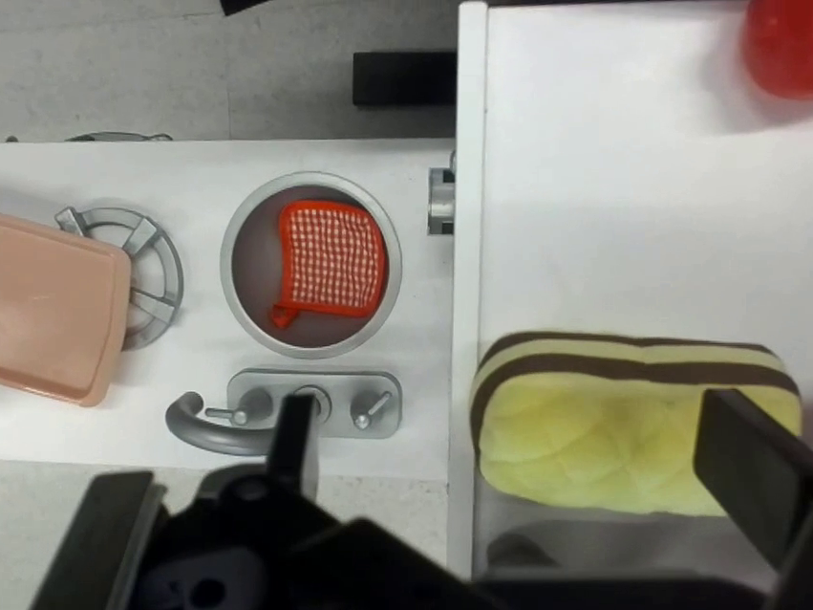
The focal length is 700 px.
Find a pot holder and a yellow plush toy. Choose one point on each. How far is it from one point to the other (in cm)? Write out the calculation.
Pot holder: pixel (333, 257), depth ≈ 64.6 cm
Yellow plush toy: pixel (614, 424), depth ≈ 18.6 cm
Offset in the image plane ≈ 14.7 cm
Depth offset = 64.6 - 18.6 = 46.0 cm
Total distance = sqrt(offset in the image plane^2 + depth offset^2) = sqrt(14.7^2 + 46.0^2) = 48.3 cm
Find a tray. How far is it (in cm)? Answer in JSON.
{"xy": [7, 298], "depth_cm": 62.5}
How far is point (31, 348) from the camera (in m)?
0.63
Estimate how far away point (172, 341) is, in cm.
64.1
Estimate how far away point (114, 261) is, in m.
0.61
